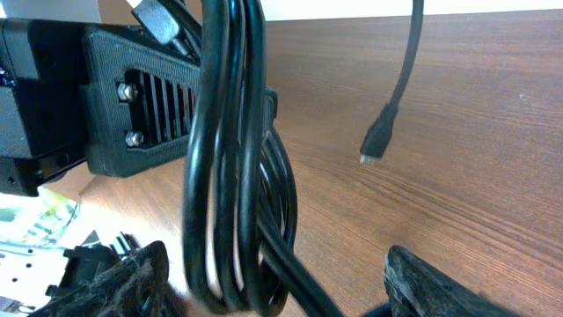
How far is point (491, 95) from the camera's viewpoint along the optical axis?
0.427 metres

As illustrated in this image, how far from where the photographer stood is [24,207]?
6.891 feet

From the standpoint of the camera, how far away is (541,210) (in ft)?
1.044

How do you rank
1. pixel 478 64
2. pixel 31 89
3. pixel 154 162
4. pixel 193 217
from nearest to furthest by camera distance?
1. pixel 193 217
2. pixel 31 89
3. pixel 154 162
4. pixel 478 64

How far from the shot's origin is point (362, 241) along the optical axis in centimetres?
39.1

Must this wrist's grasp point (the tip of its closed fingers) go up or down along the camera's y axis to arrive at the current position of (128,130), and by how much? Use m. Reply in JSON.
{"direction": "up", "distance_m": 0.047}

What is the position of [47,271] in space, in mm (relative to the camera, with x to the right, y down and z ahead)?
(-294, 145, 358)

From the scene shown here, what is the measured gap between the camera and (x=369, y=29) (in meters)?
0.669

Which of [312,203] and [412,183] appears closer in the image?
[412,183]

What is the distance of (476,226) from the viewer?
33.9cm

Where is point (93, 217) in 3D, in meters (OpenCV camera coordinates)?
(-0.493, 0.161, 0.754)

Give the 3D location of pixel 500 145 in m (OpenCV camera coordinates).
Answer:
(0.297, -0.015, 0.379)

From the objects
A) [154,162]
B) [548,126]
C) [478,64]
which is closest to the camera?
[154,162]

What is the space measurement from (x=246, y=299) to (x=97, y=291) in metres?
0.042

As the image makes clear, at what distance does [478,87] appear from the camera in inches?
17.53

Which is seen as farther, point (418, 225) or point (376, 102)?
point (376, 102)

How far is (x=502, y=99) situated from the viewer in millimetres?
414

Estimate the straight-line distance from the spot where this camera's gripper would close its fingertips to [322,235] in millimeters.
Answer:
346

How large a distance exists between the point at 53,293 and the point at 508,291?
1.718 ft

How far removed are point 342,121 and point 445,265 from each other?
0.292m

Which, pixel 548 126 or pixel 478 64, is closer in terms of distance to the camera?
pixel 548 126

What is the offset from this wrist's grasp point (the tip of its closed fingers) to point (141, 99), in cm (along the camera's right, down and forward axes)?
(-6.2, -6.1, 3.4)

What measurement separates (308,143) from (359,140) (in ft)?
0.320

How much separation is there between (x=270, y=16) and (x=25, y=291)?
0.914m

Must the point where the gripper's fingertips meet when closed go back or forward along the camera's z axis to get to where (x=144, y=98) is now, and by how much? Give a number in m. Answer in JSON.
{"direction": "forward", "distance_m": 0.035}

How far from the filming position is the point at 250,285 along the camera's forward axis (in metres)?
0.085

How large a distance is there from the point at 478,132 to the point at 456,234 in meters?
0.158
